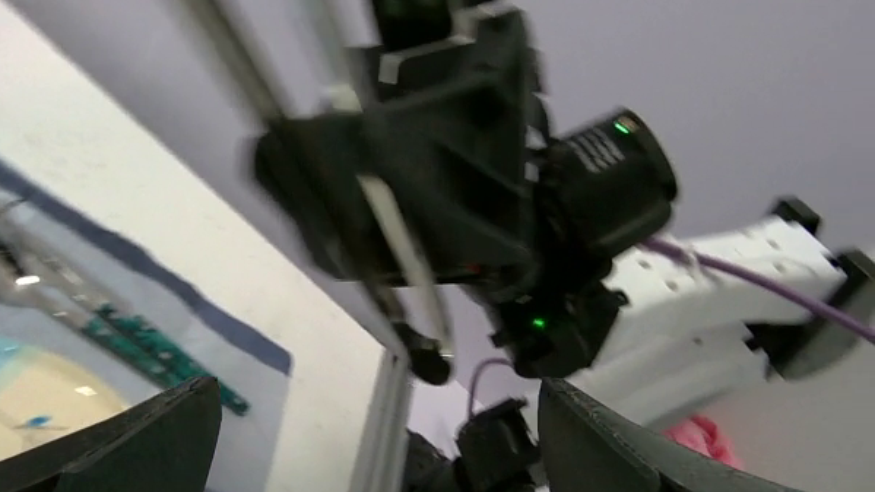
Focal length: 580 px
Query: How far in front of the end effector tip, along its axis, is the plate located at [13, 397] in centimetres? Roughly is fine.
Result: roughly 9 centimetres
Query: Where does the plate sit, left or right, with respect to the gripper?
Result: left
